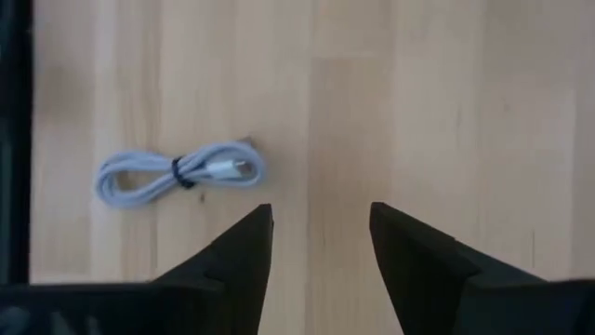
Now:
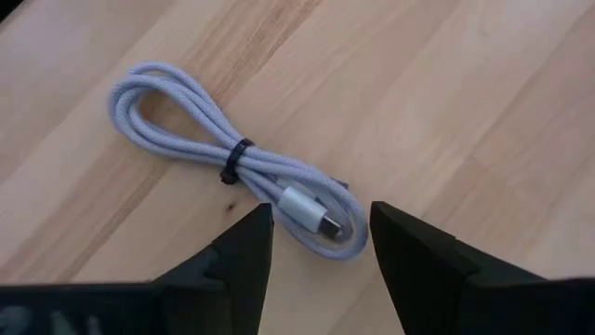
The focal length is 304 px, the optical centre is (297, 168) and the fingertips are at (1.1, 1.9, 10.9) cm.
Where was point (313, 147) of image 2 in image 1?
[219, 130]
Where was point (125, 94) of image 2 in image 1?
[105, 184]
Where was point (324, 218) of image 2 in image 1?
[235, 165]
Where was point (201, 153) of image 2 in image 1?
[160, 185]
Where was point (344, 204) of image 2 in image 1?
[241, 150]
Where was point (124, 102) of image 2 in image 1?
[107, 191]
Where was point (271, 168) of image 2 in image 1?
[196, 161]
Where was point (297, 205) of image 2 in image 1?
[219, 169]
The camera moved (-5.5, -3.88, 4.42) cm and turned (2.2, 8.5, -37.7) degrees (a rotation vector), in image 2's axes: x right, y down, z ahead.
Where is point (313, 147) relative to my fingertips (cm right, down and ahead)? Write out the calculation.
Match in image 1: (219, 130)
Lens distortion: small
Without the rotation = (219, 130) rotated by (-2.2, -8.5, 37.7) degrees = (211, 84)
Disparity in x = 211 − 313 = -102 px
Pixels from centre = 211 − 297 = -86 px
Depth = (focal length × move right − pixels from centre × move ahead) / disparity = (304 × (-5.5) − (-86) × 4.42) / (-102) = (-1672 − (-380.12)) / (-102) = -1291.88 / (-102) = 12.7 cm
Right of the camera = (x − centre x) × depth / focal length = (313 − 297) × 12.7 / 304 = 0.7 cm
Down from the camera = (y − centre y) × depth / focal length = (147 − 168) × 12.7 / 304 = -0.9 cm
Offset = (right, down, depth) − fingertips = (0.7, -0.9, 12.7) − (1.1, 1.9, 10.9) = (-0.4, -2.8, 1.8) cm
Is that point where the fingertips would close? no
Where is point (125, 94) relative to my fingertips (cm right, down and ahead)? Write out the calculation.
Match in image 1: (105, 184)
Lens distortion: small
Without the rotation = (105, 184) rotated by (-2.2, -8.5, 37.7) degrees = (70, 48)
Disparity in x = 70 − 125 = -55 px
Pixels from centre = 70 − 297 = -227 px
Depth = (focal length × move right − pixels from centre × move ahead) / disparity = (304 × (-5.5) − (-227) × 4.42) / (-55) = (-1672 − (-1003.34)) / (-55) = -668.66 / (-55) = 12.2 cm
Right of the camera = (x − centre x) × depth / focal length = (125 − 297) × 12.2 / 304 = -6.9 cm
Down from the camera = (y − centre y) × depth / focal length = (94 − 168) × 12.2 / 304 = -3.0 cm
Offset = (right, down, depth) − fingertips = (-6.9, -3.0, 12.2) − (1.1, 1.9, 10.9) = (-8.0, -4.9, 1.3) cm
Is that point where the fingertips would close? no
